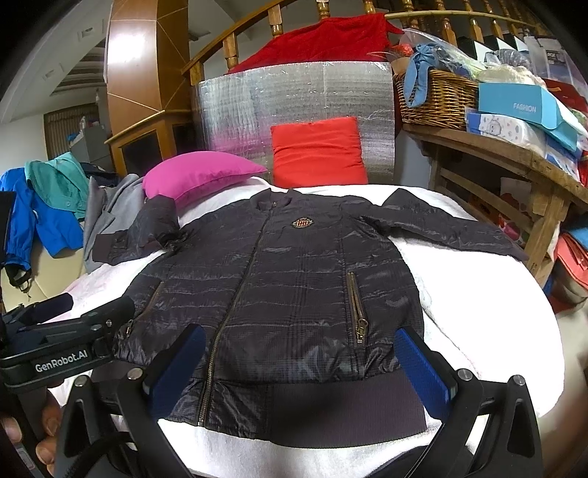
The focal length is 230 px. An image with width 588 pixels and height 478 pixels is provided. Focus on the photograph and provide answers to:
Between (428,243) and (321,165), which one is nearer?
(428,243)

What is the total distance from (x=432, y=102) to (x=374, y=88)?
1.243 ft

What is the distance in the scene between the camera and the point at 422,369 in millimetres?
76

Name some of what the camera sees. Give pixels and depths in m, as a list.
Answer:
- sleeve (452, 232): 0.376 m

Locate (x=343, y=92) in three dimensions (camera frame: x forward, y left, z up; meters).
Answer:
(0.813, -0.205, 0.760)

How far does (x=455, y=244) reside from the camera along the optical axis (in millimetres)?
370

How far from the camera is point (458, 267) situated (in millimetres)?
330

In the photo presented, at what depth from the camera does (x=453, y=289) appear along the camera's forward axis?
0.287m

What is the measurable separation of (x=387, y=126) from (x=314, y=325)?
3.366 ft

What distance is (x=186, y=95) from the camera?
84.3cm

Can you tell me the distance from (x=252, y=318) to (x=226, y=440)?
14.6 centimetres

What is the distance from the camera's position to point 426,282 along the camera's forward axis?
1.013ft

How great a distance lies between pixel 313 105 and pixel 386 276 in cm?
93.1

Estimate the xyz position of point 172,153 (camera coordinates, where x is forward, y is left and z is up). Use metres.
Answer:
(0.843, 0.578, 0.483)

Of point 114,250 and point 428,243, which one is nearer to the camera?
point 428,243

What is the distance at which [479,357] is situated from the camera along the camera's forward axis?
0.618ft

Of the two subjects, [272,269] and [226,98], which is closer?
[272,269]

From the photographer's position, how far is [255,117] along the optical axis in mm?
912
